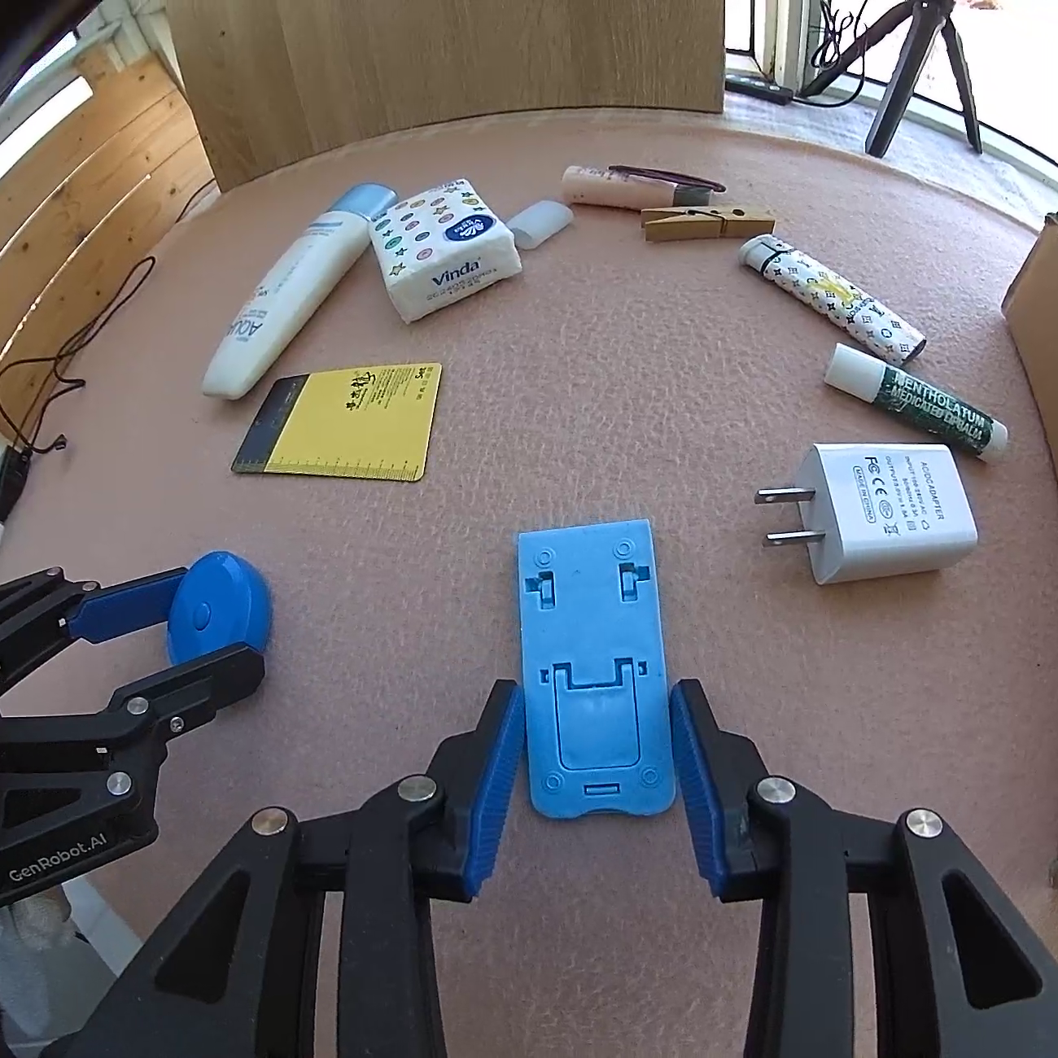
Vertical direction in the photo, the light blue folding phone stand at (589, 603) to the clothespin: up.
Answer: to be horizontally centred in the photo, the clothespin moves left.
the on-screen vertical direction for getting the clothespin to the green lip balm is down
toward the clothespin, the camera-relative depth direction for the white charger: farther
The position of the green lip balm at (919, 400), relative to the patterned tube at (833, 298) in the camera's left/right, up/down and forward/back directions, is 16 mm right, 47 mm down and 21 mm back.
Left/right direction to push the light blue folding phone stand at (589, 603) to the patterned tube: right.
